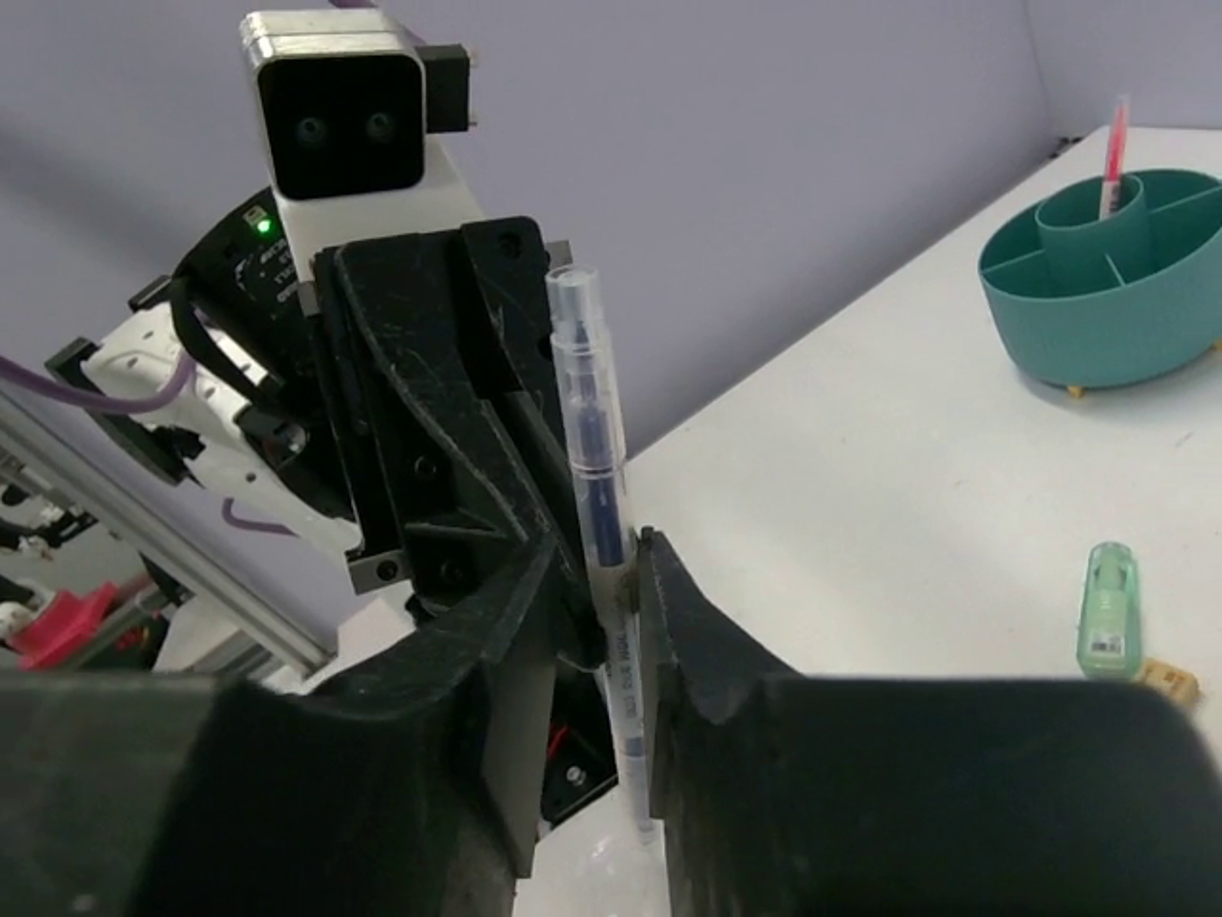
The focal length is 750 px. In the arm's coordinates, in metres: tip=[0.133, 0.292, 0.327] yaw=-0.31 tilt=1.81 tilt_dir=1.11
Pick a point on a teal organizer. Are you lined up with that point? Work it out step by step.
Teal organizer: pixel (1100, 304)
Going straight down, the gripper lands at: (598, 549)
Gap right in the picture ≈ 0.214 m
Gap up in the picture ≈ 0.324 m
Picture right, in the arm's axes = (cos(yaw), sin(yaw)) = (cos(-0.31), sin(-0.31)) = (0.952, -0.305)
Picture up, in the arm's axes = (-sin(yaw), cos(yaw)) = (0.305, 0.952)
Move = gap right * picture right + gap up * picture up = 0.214 * (0.952, -0.305) + 0.324 * (0.305, 0.952) = (0.303, 0.243) m
Goal = tip + move = (0.133, 0.292) + (0.303, 0.243) = (0.436, 0.535) m
Distance to move = sqrt(0.303^2 + 0.243^2) = 0.388 m
Lined up (within 0.02 m)? 0.388 >= 0.02, so no
